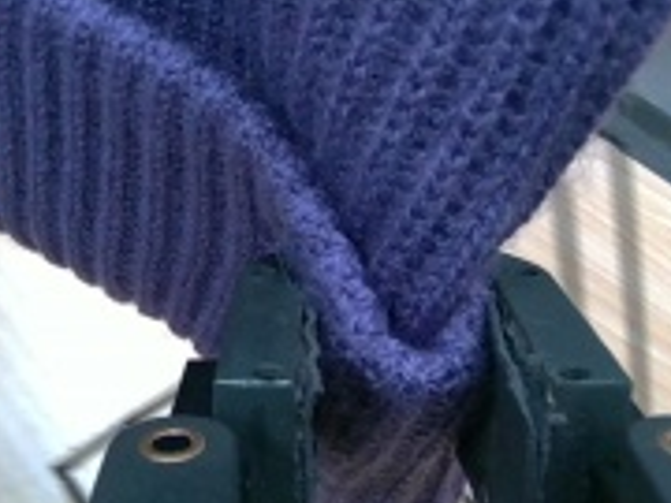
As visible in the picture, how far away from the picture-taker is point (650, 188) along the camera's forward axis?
0.467 metres

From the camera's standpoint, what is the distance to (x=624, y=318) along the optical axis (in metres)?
0.407

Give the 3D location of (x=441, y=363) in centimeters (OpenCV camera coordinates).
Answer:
(1.0, 1.1, 7.9)

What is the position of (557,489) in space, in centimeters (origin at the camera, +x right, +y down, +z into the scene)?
(1.9, 2.0, 6.9)

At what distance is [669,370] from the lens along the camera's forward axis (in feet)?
1.280

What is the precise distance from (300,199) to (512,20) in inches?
1.13

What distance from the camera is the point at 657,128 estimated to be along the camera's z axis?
1388 millimetres

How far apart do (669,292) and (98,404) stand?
0.288m

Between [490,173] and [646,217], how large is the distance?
1.352 ft

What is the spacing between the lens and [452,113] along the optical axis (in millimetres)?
72

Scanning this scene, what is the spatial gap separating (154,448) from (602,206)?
0.426 m

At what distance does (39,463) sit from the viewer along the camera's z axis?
0.335 metres

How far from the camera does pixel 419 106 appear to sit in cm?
7.3

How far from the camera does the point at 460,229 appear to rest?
0.248 ft

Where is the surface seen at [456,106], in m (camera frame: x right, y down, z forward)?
(0.011, -0.013, 0.072)

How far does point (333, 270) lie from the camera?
0.082 meters

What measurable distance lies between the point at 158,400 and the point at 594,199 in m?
0.263
